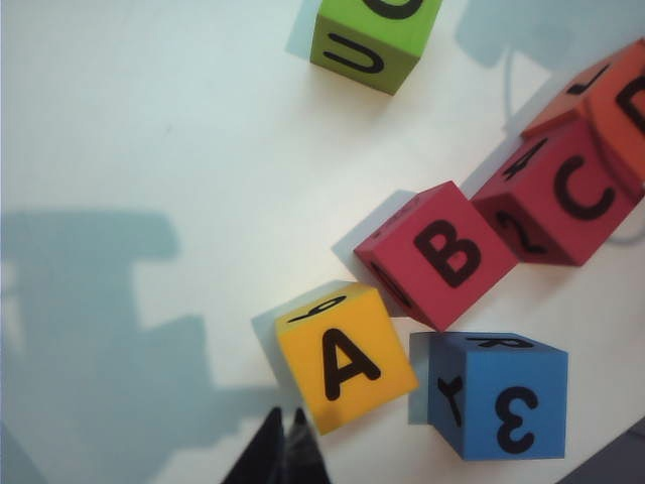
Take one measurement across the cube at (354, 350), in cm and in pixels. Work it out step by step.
True size ≈ 4.9 cm
Edge pixels: (294, 378), (394, 332)
Size in the image = sqrt((394 - 294)^2 + (378 - 332)^2) = 110 px
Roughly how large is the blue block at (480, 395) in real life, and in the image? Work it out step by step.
True size ≈ 6.7 cm
Edge pixels: (429, 395), (565, 397)
Size in the image = sqrt((565 - 429)^2 + (397 - 395)^2) = 136 px
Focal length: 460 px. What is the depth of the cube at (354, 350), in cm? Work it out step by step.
Distance = focal length * true size / size in the image = 460 * 4.9 / 110 = 20.5 cm
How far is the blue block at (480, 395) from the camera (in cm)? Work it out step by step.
Distance = focal length * true size / size in the image = 460 * 6.7 / 136 = 22.7 cm
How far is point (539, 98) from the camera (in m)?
0.27
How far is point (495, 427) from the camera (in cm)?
21.1
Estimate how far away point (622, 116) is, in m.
0.22
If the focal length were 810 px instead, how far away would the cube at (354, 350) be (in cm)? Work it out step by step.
Distance = focal length * true size / size in the image = 810 * 4.9 / 110 = 36.1 cm
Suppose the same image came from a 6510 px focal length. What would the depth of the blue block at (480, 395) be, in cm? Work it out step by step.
Distance = focal length * true size / size in the image = 6510 * 6.7 / 136 = 320.7 cm
